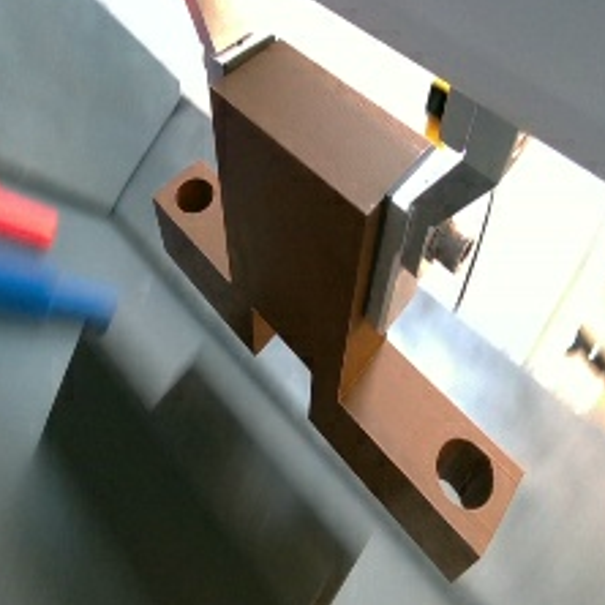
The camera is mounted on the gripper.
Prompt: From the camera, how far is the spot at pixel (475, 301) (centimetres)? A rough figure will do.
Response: 63 cm

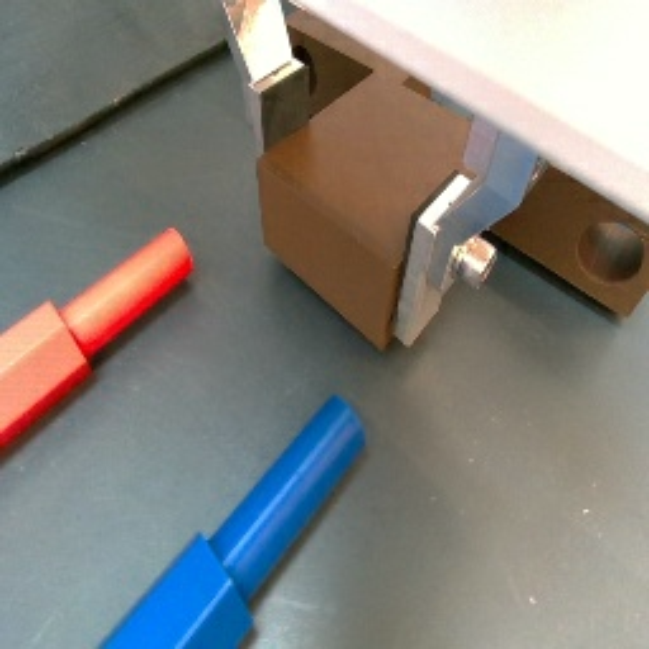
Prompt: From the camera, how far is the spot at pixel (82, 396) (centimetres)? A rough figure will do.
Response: 13 cm

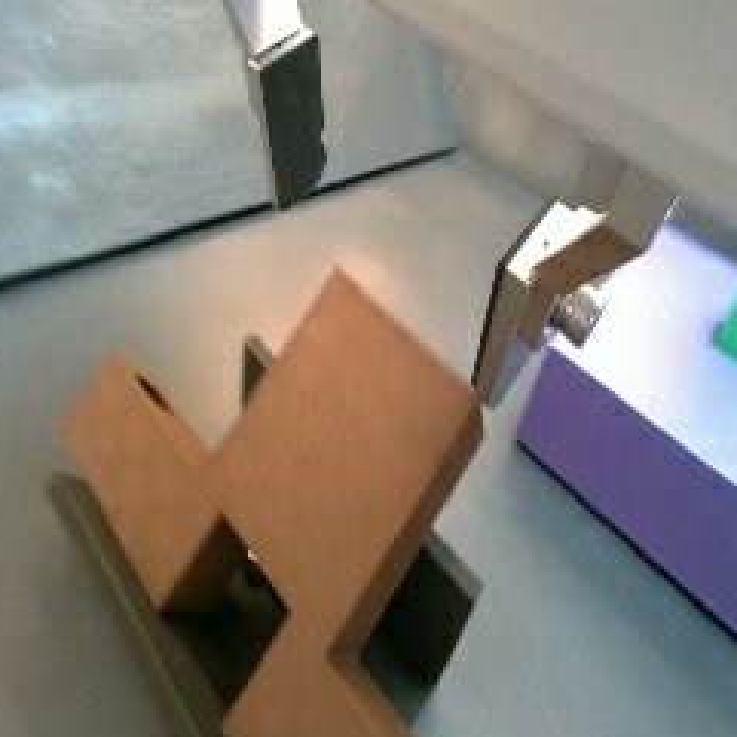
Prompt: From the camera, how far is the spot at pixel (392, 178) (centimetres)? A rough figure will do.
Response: 48 cm

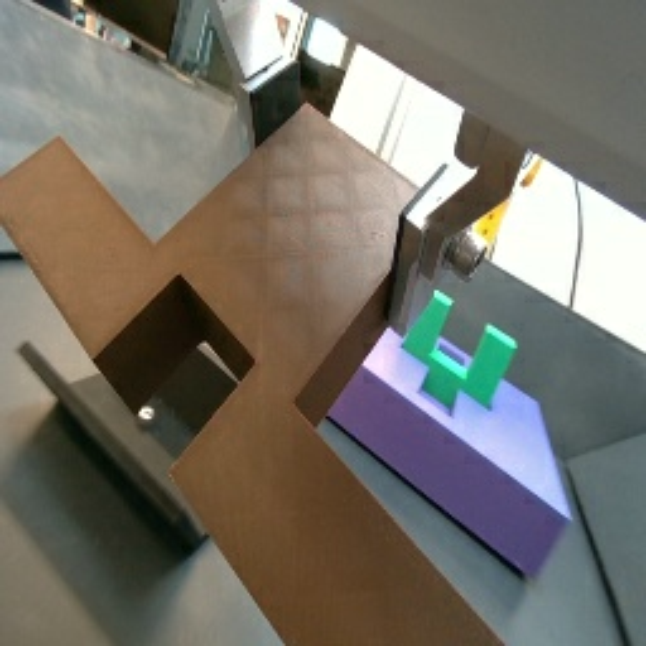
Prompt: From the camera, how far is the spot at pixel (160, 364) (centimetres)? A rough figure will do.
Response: 13 cm

